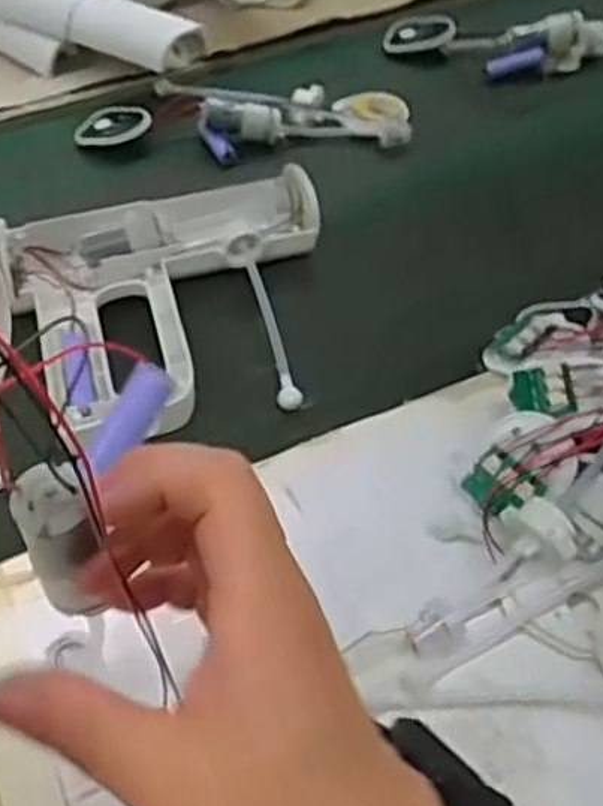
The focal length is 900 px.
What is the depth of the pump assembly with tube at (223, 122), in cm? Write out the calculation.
Endpoints: (87, 117), (411, 130)
Physical span ~ 25.5 cm
Span in the image = sqrt((411 - 87)**2 + (130 - 117)**2) = 324 px
Depth = focal length * physical span / span in the image = 900 * 25.5 / 324 = 70.8 cm
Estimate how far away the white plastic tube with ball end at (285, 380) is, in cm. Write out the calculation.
Endpoints: (246, 265), (297, 410)
Physical span ~ 9.6 cm
Span in the image = sqrt((297 - 246)**2 + (410 - 265)**2) = 154 px
Depth = focal length * physical span / span in the image = 900 * 9.6 / 154 = 56.1 cm
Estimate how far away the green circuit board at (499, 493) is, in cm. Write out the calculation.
Endpoints: (484, 452), (541, 496)
Physical span ~ 3.7 cm
Span in the image = sqrt((541 - 484)**2 + (496 - 452)**2) = 72 px
Depth = focal length * physical span / span in the image = 900 * 3.7 / 72 = 46.2 cm
